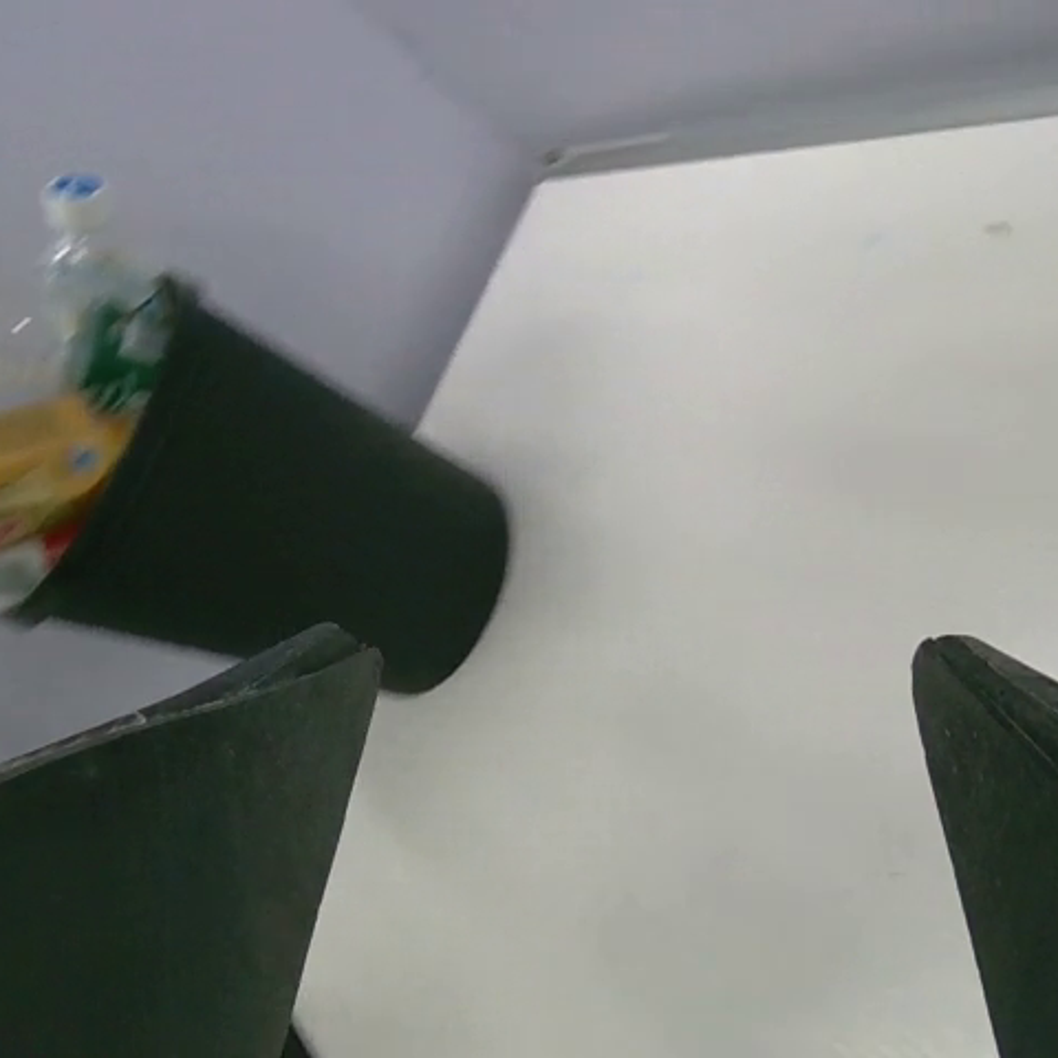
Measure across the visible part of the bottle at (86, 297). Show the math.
Real span ≈ 5.6 cm
Edge pixels: (50, 308), (149, 278)
Apparent span = √((149 − 50)² + (308 − 278)²) = 103 px
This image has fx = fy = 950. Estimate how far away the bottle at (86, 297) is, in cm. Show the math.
Distance from the camera = focal length × real span / apparent span = 950 × 5.6 / 103 = 51.7 cm
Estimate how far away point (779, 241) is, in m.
0.633
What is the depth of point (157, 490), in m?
0.522
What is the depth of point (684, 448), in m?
0.617
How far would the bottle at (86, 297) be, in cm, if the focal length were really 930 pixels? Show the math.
Distance from the camera = focal length × real span / apparent span = 930 × 5.6 / 103 = 50.6 cm
